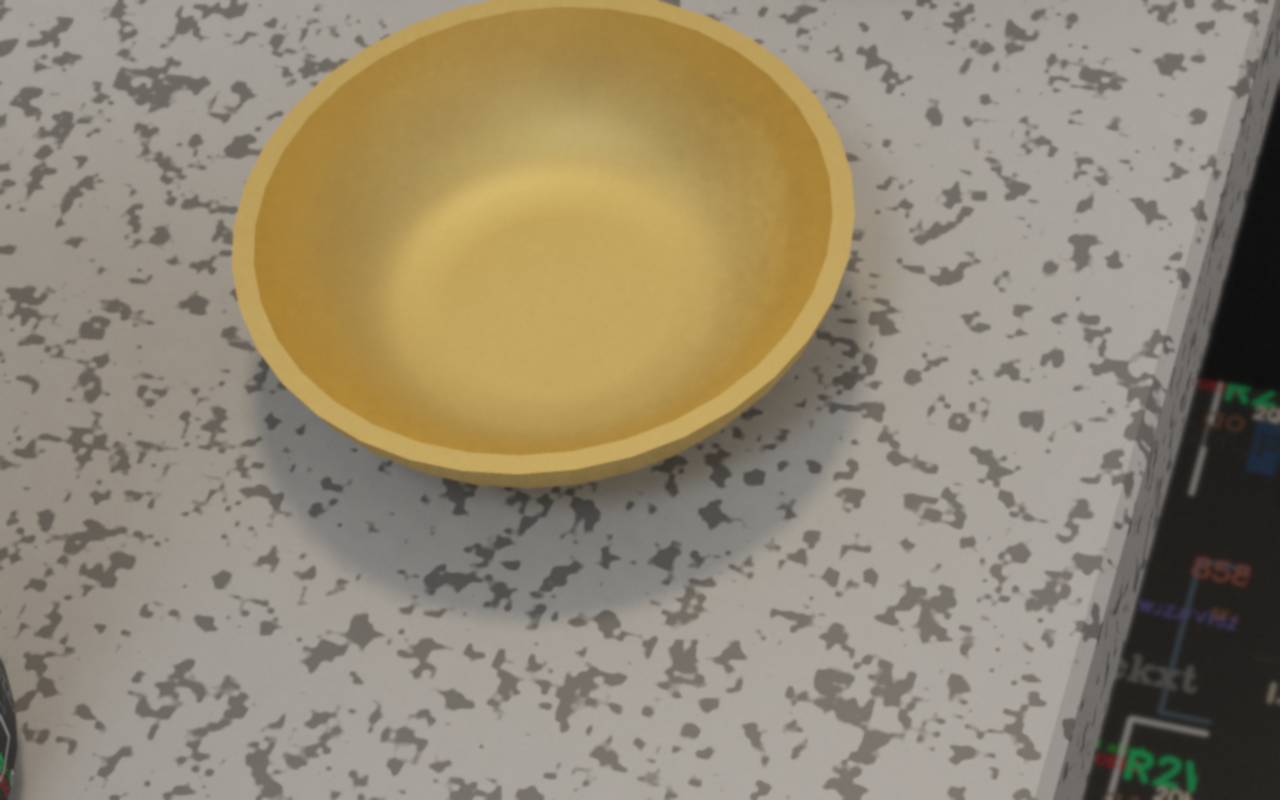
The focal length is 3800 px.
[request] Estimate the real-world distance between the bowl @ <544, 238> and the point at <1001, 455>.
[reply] 74 millimeters
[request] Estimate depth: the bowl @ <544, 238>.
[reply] 540 millimeters
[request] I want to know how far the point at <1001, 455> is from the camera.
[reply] 515 millimeters
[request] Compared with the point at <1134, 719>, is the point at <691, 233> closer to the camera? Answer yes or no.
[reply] yes
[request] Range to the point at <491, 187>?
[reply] 546 millimeters
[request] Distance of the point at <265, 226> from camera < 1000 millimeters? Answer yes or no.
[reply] yes
